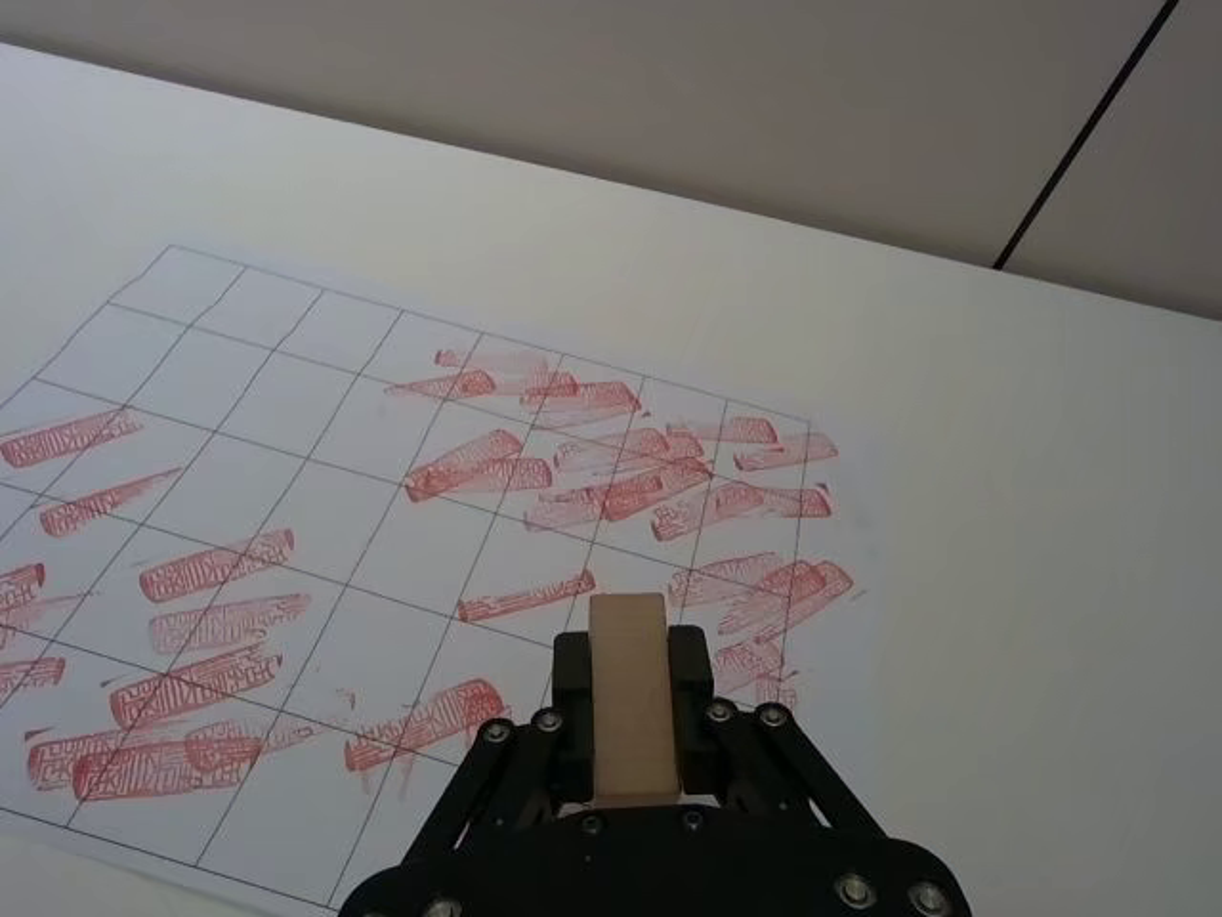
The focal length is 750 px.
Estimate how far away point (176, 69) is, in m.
0.380
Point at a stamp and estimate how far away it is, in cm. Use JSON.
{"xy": [631, 694], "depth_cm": 15.3}
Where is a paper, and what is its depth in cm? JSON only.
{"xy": [289, 402], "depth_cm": 26.7}
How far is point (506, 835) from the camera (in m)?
0.108
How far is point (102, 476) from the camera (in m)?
0.240
